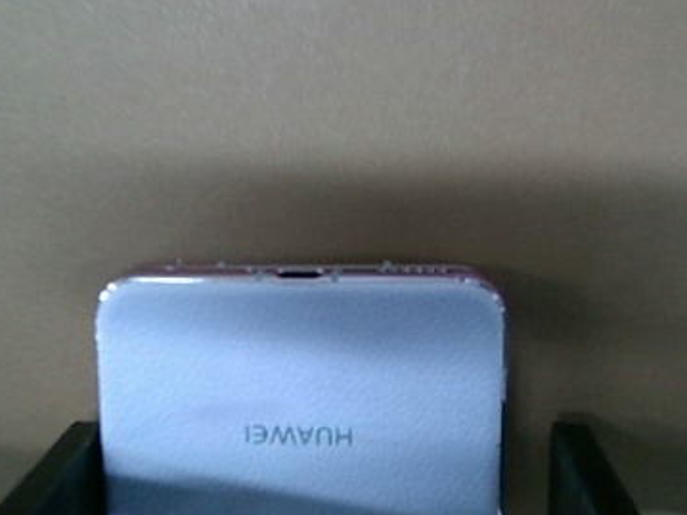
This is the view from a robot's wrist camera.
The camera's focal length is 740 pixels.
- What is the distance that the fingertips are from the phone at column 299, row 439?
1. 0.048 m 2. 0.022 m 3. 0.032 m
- 3
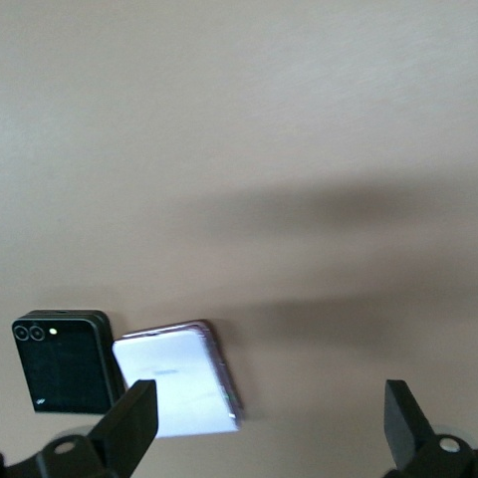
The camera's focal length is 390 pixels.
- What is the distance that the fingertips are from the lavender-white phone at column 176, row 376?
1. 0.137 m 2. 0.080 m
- 1
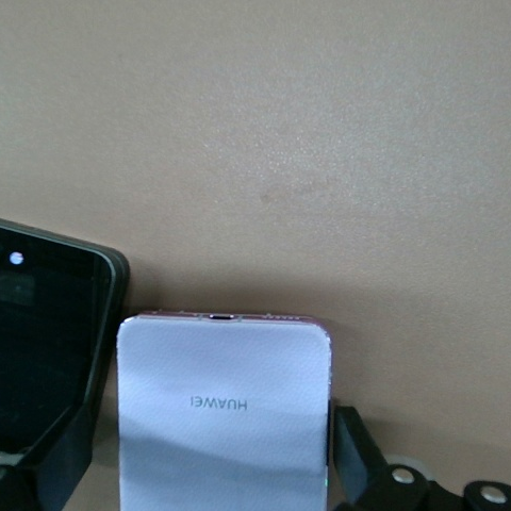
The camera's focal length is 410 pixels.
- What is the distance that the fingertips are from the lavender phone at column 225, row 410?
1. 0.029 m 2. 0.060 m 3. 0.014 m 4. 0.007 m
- 1
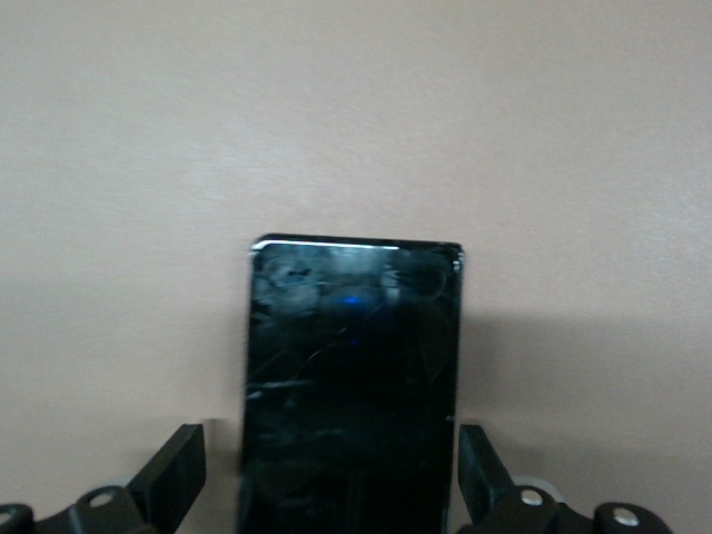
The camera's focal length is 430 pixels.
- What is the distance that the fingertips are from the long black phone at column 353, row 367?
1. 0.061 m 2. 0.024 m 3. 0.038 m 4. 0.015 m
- 3
